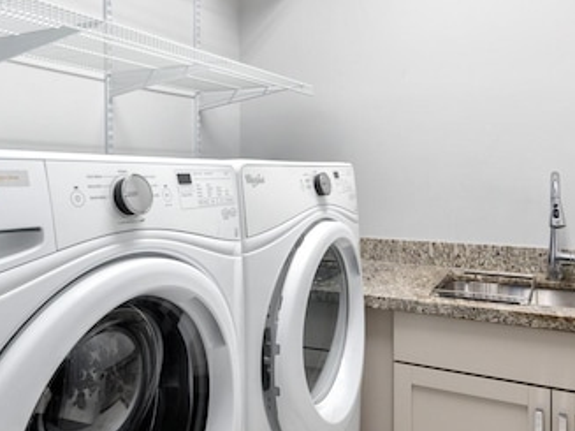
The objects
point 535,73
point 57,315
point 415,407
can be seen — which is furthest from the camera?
point 535,73

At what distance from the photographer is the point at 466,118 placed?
84.2 inches

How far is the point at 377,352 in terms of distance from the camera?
5.74ft

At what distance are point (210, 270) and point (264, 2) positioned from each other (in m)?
1.83

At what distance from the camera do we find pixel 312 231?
1.36 meters

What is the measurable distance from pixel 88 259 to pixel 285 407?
0.61m

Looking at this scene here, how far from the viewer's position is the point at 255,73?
6.13ft

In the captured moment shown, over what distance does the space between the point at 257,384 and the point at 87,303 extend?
1.69 ft

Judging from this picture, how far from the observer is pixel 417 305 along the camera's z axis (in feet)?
5.34

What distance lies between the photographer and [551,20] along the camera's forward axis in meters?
1.99

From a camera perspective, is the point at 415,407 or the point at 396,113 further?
the point at 396,113

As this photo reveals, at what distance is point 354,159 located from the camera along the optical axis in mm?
2351

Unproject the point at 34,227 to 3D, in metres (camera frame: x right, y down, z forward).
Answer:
(-0.31, 0.02, 0.70)

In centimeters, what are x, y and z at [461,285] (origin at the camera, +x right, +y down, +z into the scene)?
(63, 25, 207)

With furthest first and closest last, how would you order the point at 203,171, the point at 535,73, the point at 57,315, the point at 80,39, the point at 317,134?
1. the point at 317,134
2. the point at 535,73
3. the point at 80,39
4. the point at 203,171
5. the point at 57,315

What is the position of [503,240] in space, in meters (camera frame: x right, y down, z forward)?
(0.79, 0.09, 2.08)

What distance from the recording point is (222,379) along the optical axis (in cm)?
102

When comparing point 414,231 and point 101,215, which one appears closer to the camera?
point 101,215

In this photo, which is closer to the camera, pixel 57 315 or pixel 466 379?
pixel 57 315

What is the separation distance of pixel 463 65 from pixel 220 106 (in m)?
0.95

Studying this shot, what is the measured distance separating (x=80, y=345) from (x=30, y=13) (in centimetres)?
83

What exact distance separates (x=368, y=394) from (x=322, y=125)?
113 centimetres

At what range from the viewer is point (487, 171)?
211cm
